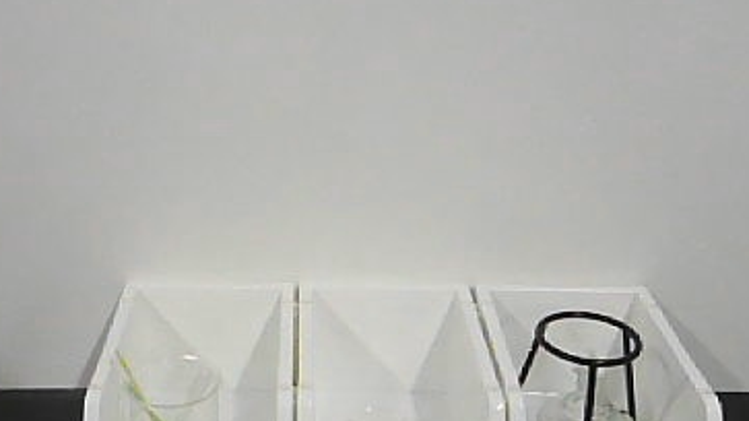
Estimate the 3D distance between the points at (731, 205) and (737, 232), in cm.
2.7
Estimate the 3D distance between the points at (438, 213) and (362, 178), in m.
0.07
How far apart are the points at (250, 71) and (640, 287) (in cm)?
40.0
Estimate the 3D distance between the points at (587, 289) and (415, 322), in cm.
15.6
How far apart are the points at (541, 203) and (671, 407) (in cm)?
20.2
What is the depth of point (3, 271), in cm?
91.6
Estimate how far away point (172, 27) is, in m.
0.83
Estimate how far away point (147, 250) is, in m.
0.91
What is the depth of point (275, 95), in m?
0.85
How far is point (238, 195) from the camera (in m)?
0.89
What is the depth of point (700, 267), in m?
0.92
